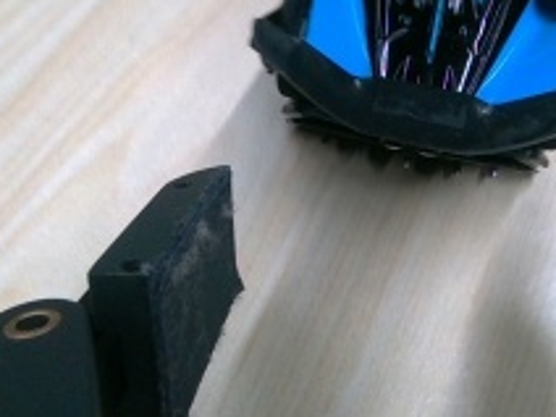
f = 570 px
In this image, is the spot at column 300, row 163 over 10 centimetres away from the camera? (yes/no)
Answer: Yes
